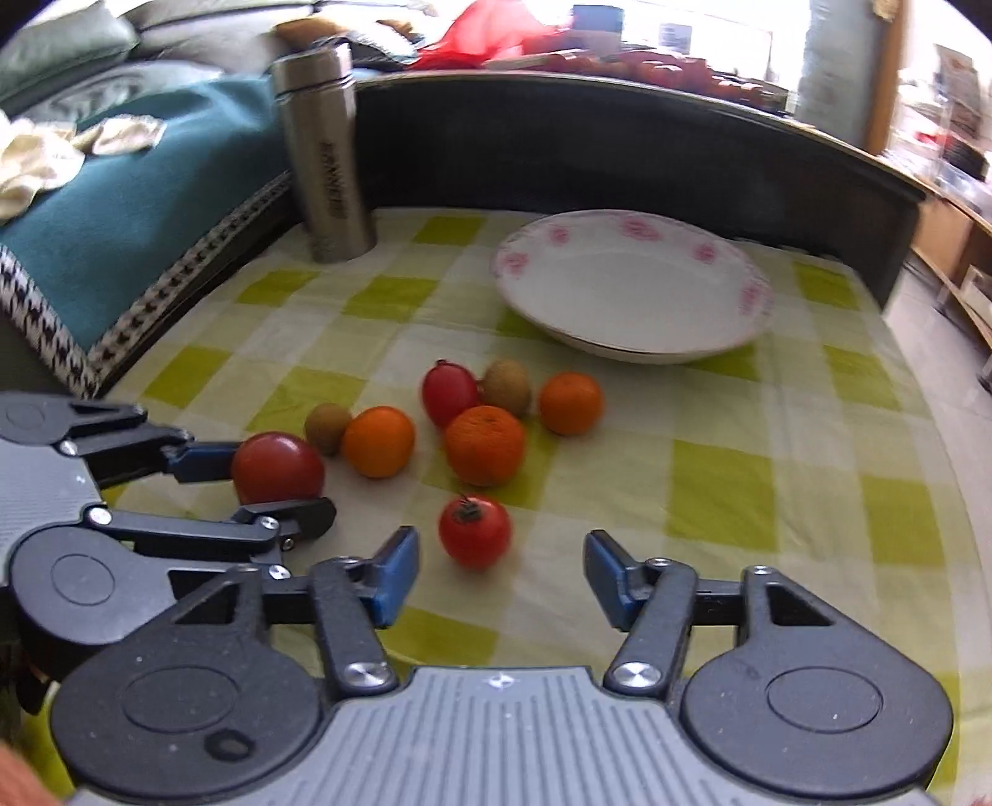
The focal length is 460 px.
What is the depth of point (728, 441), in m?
0.218
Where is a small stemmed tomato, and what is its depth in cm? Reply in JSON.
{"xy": [475, 532], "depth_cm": 16.5}
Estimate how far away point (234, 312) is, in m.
0.316
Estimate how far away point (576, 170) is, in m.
0.358
